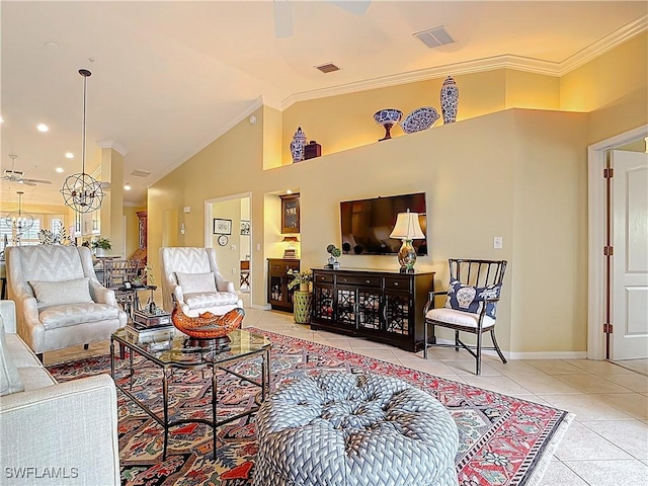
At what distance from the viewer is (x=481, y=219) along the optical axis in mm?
3732

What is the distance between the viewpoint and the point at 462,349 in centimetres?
379

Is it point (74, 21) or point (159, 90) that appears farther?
point (159, 90)

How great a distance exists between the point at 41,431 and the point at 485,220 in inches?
146

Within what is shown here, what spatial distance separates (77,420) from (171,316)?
1301 mm

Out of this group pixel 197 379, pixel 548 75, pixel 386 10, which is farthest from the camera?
pixel 548 75

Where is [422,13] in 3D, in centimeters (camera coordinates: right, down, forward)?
(92, -214, 339)

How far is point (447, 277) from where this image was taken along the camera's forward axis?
157 inches

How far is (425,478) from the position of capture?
1.19 m

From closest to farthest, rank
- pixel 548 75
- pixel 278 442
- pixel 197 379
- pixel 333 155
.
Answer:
pixel 278 442 → pixel 197 379 → pixel 548 75 → pixel 333 155

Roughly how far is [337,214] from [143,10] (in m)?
3.23

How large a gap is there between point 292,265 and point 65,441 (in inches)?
191

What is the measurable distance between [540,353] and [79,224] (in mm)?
10569

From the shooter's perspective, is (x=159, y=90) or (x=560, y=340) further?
(x=159, y=90)

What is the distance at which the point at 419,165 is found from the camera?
166 inches

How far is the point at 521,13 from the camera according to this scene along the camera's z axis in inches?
127

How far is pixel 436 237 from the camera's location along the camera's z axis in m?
4.07

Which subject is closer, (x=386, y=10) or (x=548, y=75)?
(x=386, y=10)

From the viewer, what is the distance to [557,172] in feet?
11.7

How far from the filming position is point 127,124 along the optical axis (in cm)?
646

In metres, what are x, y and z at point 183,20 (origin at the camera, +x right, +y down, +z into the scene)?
(-1.54, -2.44, 3.99)

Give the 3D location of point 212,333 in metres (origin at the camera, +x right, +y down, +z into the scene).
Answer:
(-0.67, 0.54, 2.17)

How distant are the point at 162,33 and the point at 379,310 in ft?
13.7
